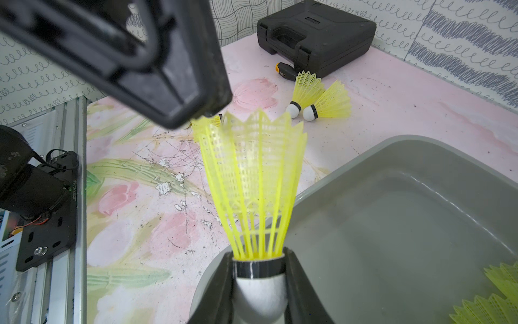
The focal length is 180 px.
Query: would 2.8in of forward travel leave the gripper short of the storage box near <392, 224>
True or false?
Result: True
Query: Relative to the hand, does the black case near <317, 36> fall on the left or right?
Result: Right
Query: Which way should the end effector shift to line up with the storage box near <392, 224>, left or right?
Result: Right
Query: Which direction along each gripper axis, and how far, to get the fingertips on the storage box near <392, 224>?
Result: Right 0.18m, down 0.09m and forward 0.11m
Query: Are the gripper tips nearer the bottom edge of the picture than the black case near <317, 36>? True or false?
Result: True
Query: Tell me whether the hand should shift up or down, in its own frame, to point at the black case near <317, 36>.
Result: Up
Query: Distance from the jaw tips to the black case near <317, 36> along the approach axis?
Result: 0.40m
